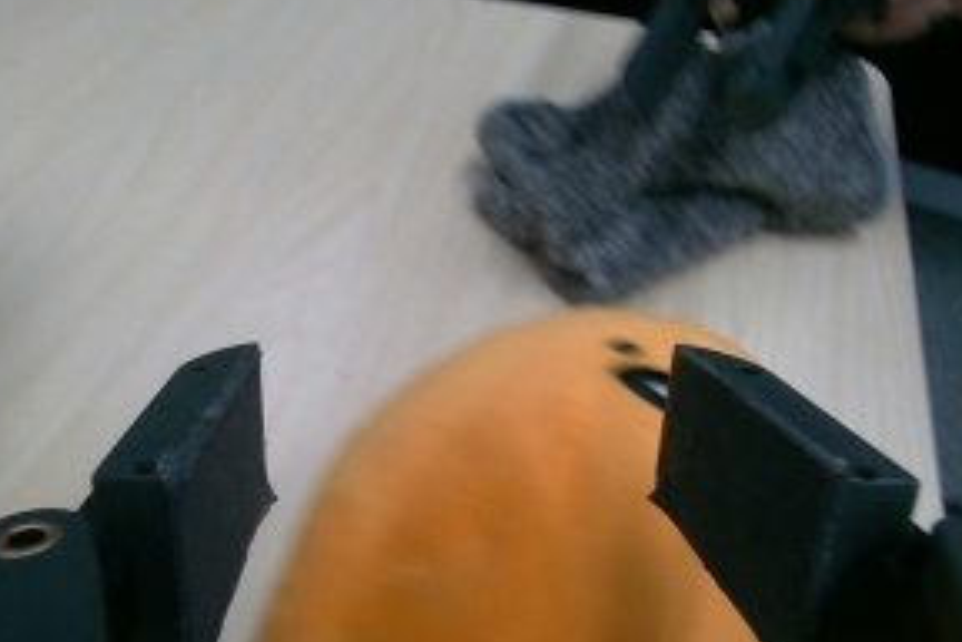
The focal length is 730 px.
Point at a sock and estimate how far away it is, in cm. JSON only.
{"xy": [619, 192], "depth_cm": 29.3}
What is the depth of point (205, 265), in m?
0.311
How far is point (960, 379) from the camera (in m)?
1.092
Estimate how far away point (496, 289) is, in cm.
30.1
